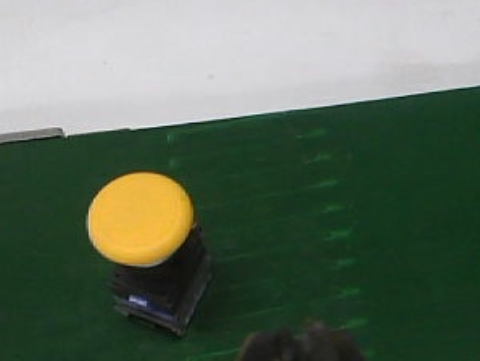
Query: In the real world, how wide is the yellow button? Tell me briefly.
Result: Around 3.8 cm across.
Query: Give me the range from the camera to the yellow button. Tell me briefly.
Result: Roughly 29.1 cm from the viewpoint.
